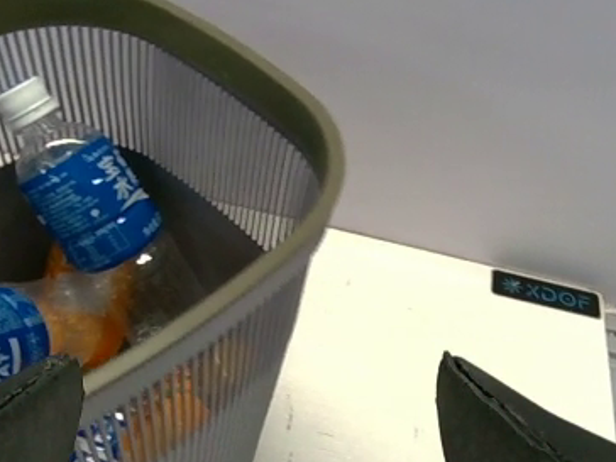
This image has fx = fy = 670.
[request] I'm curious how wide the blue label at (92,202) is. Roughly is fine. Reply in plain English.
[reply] The blue label at (92,202): about 6 cm.
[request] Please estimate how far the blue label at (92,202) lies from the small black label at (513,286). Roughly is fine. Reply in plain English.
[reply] I'd say 44 cm.
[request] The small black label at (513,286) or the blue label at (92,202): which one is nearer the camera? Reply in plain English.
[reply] Pretty sure it's the blue label.
